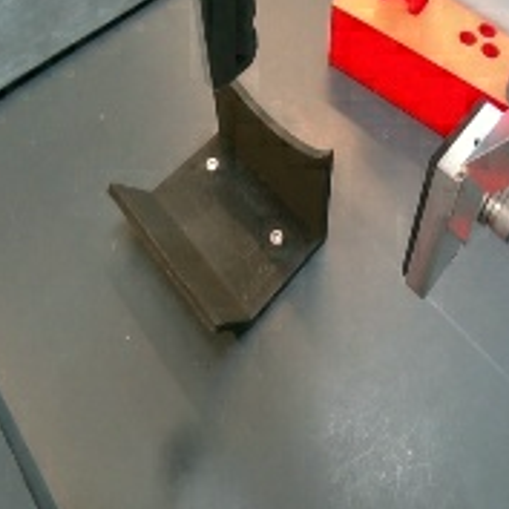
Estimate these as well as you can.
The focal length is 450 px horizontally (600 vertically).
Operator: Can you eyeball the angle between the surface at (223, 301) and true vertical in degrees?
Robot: roughly 40 degrees
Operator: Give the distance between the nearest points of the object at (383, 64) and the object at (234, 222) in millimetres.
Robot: roughly 116 millimetres
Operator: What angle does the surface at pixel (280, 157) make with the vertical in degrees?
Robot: roughly 4 degrees
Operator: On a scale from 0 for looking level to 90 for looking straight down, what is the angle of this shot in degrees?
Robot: roughly 57 degrees
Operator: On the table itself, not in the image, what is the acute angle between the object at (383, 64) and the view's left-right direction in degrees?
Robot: roughly 38 degrees
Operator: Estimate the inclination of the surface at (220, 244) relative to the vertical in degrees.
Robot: roughly 89 degrees
